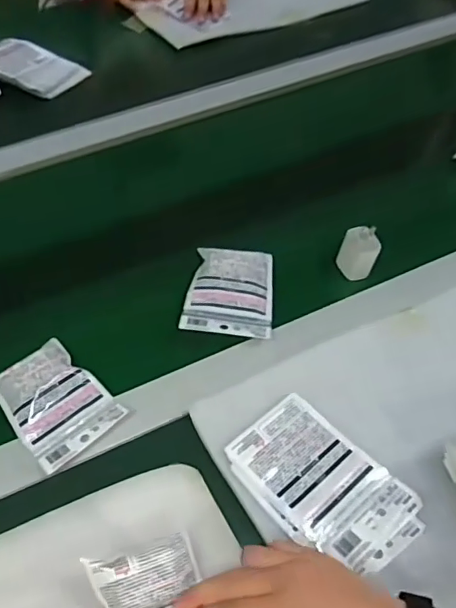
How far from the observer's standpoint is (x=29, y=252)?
824 mm

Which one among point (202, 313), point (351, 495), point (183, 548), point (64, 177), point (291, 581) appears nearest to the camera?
point (291, 581)

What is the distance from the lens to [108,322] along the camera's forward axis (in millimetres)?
869

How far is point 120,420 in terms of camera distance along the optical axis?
0.487 m

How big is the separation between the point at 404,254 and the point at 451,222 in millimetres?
108

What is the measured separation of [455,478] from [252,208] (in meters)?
0.841

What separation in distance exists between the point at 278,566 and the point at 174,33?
2.919 ft

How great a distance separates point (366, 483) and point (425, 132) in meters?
0.731

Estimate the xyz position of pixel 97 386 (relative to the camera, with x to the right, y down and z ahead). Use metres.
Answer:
(-0.133, 0.085, 0.520)

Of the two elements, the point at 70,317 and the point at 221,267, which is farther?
the point at 70,317

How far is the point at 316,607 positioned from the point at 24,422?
305mm

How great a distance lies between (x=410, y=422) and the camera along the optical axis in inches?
20.72

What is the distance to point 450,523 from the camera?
46.7cm

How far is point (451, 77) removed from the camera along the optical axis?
1.630m

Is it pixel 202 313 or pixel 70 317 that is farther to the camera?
pixel 70 317

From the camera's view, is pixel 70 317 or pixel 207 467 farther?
pixel 70 317

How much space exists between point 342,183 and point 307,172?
7.7 centimetres

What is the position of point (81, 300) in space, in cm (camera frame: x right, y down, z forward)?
(-24.4, -0.4, 85.9)

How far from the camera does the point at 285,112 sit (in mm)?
1149

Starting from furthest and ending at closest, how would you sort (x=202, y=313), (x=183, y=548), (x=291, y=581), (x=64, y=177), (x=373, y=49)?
(x=373, y=49)
(x=64, y=177)
(x=202, y=313)
(x=183, y=548)
(x=291, y=581)

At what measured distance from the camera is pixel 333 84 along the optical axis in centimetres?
109.7

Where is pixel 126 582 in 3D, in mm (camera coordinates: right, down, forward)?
(-75, 208, 365)

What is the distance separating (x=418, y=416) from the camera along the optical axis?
0.532m
